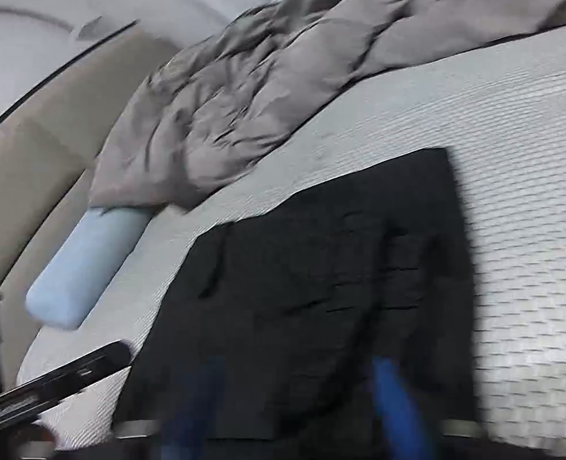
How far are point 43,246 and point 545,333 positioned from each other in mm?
1381

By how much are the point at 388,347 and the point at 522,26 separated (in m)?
0.486

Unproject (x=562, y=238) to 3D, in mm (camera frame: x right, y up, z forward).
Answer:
(169, 1, 165)

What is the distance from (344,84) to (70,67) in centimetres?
127.4

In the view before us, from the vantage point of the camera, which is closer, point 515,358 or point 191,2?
point 515,358

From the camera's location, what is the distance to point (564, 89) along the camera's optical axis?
0.799 feet

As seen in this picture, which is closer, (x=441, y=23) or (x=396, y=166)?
(x=396, y=166)

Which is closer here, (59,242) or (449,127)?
(449,127)

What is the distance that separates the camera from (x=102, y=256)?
912 millimetres

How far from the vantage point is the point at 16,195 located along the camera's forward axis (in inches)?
40.50

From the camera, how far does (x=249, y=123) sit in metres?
0.690

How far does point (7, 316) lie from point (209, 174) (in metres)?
0.953

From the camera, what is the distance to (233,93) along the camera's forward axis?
77.6cm

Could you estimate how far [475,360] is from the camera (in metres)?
0.157

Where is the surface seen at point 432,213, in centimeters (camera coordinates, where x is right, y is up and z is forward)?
(10.9, 1.4, 24.5)

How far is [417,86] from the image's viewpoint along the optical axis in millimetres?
437

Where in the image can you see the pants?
(327, 309)

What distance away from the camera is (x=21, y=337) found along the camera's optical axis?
0.975 m

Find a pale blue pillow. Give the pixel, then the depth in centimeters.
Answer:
[86,269], 88.7 centimeters
